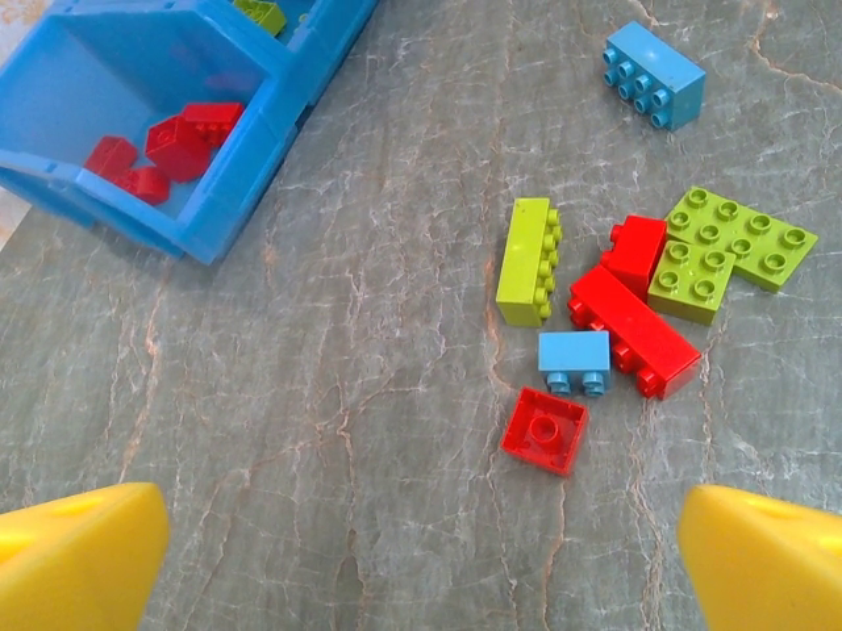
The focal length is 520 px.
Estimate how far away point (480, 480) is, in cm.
26.2
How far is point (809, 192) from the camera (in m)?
0.263
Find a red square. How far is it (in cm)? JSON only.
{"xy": [547, 423], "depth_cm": 24.4}
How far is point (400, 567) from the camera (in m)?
0.259
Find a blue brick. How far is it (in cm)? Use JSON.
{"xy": [650, 75], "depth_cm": 29.0}
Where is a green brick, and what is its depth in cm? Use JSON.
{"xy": [770, 246], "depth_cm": 25.0}
